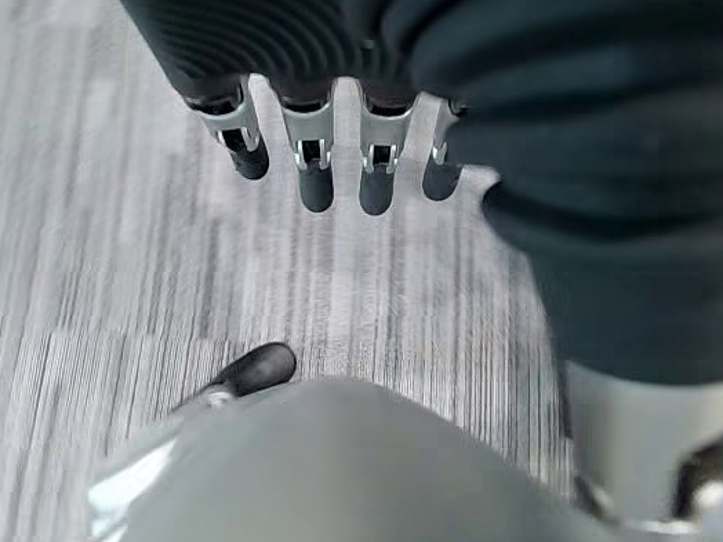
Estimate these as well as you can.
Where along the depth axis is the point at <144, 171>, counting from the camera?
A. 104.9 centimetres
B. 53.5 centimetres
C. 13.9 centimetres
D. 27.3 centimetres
B

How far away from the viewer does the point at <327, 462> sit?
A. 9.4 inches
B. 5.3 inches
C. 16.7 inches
B

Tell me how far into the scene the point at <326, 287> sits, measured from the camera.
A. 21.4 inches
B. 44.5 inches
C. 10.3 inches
A

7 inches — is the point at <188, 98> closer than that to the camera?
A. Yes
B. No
A

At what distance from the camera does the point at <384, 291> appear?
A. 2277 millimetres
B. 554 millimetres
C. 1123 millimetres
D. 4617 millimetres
B

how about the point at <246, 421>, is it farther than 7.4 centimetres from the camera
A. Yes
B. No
A

